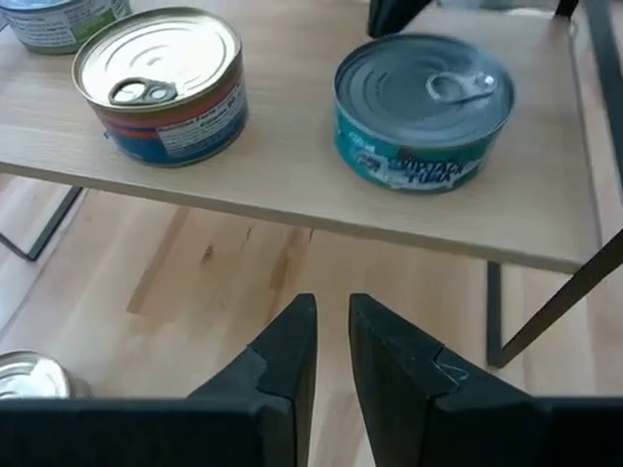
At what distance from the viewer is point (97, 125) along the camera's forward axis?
9.67 inches

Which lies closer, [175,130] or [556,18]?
[175,130]

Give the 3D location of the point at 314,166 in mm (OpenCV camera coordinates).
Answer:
(1, -35, 220)

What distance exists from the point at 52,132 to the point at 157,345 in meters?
0.17

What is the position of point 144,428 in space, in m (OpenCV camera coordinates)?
(-0.014, 0.016, 0.034)

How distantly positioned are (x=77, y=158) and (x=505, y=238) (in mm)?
227

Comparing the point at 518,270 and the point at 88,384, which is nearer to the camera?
the point at 88,384

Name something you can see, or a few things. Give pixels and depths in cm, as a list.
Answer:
- gold-topped tin (157, 83): 20.0 cm
- teal tin (423, 91): 20.5 cm

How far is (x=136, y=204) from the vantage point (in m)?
0.40

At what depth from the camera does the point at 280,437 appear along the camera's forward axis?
0.04 metres

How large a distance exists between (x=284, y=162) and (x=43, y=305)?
261 mm

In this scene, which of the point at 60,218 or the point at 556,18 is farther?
the point at 60,218

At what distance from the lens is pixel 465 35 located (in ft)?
0.91

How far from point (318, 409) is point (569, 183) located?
0.21 meters

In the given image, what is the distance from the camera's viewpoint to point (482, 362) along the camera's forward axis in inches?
12.01

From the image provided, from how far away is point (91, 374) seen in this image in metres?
0.31

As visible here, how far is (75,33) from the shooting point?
28.1 centimetres

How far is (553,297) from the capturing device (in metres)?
0.21
